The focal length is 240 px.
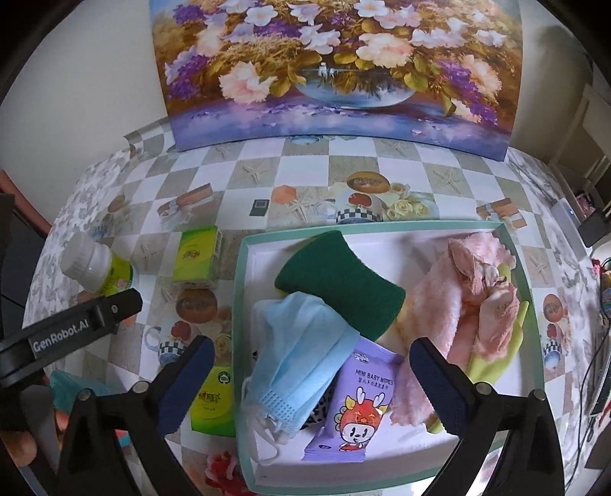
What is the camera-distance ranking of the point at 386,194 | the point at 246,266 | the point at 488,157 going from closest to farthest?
the point at 246,266
the point at 386,194
the point at 488,157

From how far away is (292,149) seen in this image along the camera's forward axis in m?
0.30

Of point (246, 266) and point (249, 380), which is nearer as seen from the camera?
point (249, 380)

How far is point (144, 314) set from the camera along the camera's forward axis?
0.728 feet

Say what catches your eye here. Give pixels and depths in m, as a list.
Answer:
- green sponge [340,282]: 0.186 m
- tray [239,305]: 0.193 m
- blue face mask [302,355]: 0.134 m
- pink fluffy cloth [458,305]: 0.150 m
- purple baby wipes pack [359,405]: 0.142 m
- yellow-green glove [497,359]: 0.127 m

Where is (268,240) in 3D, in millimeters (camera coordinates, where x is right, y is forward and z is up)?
(-39, 218, 27)

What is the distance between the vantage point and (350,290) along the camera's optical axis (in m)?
0.18

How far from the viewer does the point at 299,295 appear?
5.96 inches

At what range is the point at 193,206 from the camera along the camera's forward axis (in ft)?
0.92

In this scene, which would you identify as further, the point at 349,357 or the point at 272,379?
the point at 349,357

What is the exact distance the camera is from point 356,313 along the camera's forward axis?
17.5 centimetres

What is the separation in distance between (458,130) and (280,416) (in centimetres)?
42.2

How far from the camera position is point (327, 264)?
19.4cm

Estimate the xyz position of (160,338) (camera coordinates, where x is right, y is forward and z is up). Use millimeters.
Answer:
(-161, 209, -76)

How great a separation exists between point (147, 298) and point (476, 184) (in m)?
0.46

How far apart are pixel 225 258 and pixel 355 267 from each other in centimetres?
13.9

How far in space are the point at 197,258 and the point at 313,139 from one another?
0.780 ft

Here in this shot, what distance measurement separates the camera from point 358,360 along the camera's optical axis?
0.504ft
